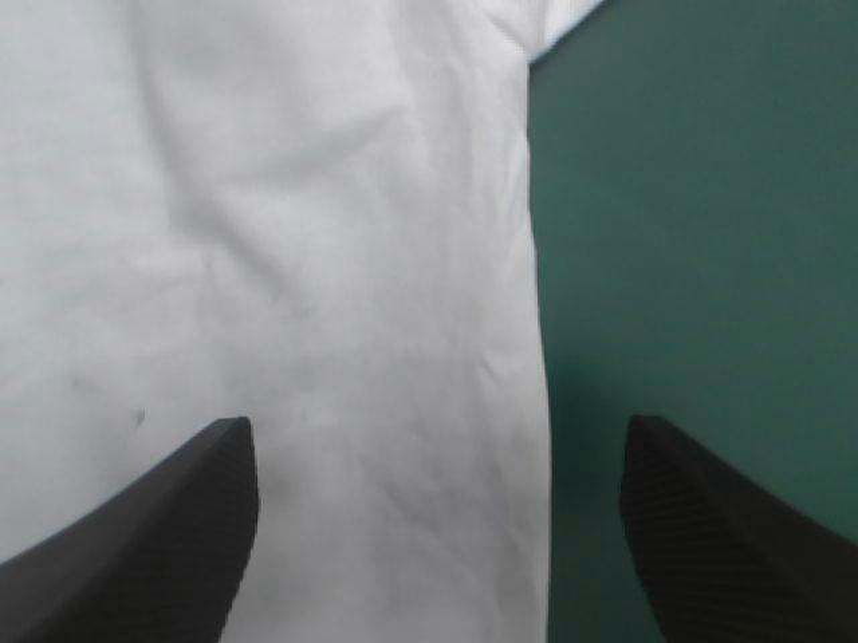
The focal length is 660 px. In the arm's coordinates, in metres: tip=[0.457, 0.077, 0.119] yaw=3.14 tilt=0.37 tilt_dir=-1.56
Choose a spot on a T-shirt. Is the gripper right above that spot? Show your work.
T-shirt: pixel (266, 217)
Going straight down, the gripper lands at: (433, 430)
Gap right in the image ≈ -0.039 m
Gap up in the image ≈ 0.049 m
Image right, in the arm's axes = (cos(yaw), sin(yaw)) = (cos(3.14), sin(3.14)) = (-1.000, 0.002)
Image up, in the arm's axes = (-sin(yaw), cos(yaw)) = (-0.002, -1.000)
Move = gap right * image right + gap up * image up = -0.039 * (-1.000, 0.002) + 0.049 * (-0.002, -1.000) = (0.039, -0.049) m
New position = tip + move = (0.457, 0.077) + (0.039, -0.049) = (0.496, 0.028) m
Length of the move = sqrt(0.039^2 + (-0.049)^2) = 0.063 m
Lined up (within 0.02 m)? 0.063 >= 0.02, so no
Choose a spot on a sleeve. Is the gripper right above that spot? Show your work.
Sleeve: pixel (534, 23)
Going straight down, the gripper lands at: (433, 430)
Gap right in the image ≈ 0.021 m
Gap up in the image ≈ 0.094 m
Image right, in the arm's axes = (cos(yaw), sin(yaw)) = (cos(3.14), sin(3.14)) = (-1.000, 0.002)
Image up, in the arm's axes = (-sin(yaw), cos(yaw)) = (-0.002, -1.000)
Move = gap right * image right + gap up * image up = 0.021 * (-1.000, 0.002) + 0.094 * (-0.002, -1.000) = (-0.021, -0.094) m
New position = tip + move = (0.457, 0.077) + (-0.021, -0.094) = (0.436, -0.017) m
Length of the move = sqrt((-0.021)^2 + (-0.094)^2) = 0.096 m
Lined up (within 0.02 m)? 0.096 >= 0.02, so no
